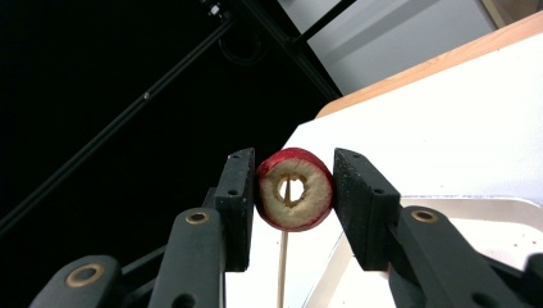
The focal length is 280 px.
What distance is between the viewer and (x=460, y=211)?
200 millimetres

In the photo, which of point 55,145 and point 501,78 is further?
point 55,145

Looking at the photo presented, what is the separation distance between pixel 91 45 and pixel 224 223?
133.2 centimetres

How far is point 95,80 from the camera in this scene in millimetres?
1103

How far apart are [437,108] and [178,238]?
34.5cm

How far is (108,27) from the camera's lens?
113.8 cm

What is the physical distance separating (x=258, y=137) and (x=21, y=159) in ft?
3.077

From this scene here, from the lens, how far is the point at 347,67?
1.774 meters

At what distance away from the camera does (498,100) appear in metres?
0.261

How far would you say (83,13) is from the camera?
3.617ft

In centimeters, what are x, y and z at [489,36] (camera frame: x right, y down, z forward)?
(29.9, -16.0, 37.7)

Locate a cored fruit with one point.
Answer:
[295,191]

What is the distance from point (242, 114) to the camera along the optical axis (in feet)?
4.562

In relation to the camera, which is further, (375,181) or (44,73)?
(44,73)

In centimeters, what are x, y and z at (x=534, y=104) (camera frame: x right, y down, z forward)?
(21.8, -4.1, 22.9)

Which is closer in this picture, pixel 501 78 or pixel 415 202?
pixel 415 202

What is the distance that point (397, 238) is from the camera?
0.221 ft

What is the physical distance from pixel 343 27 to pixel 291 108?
1.942 feet
